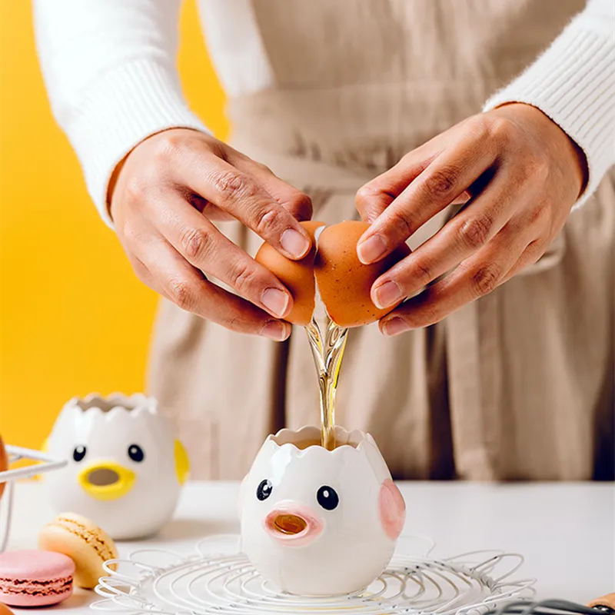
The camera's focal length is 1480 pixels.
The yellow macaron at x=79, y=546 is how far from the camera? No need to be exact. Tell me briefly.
Close to 741 mm.
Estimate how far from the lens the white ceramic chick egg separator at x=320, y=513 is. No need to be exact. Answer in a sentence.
I'd estimate 687 mm.
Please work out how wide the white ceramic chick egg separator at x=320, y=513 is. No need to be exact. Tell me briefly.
Close to 80 mm.
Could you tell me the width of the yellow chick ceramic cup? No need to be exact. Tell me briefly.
Probably around 80 mm.
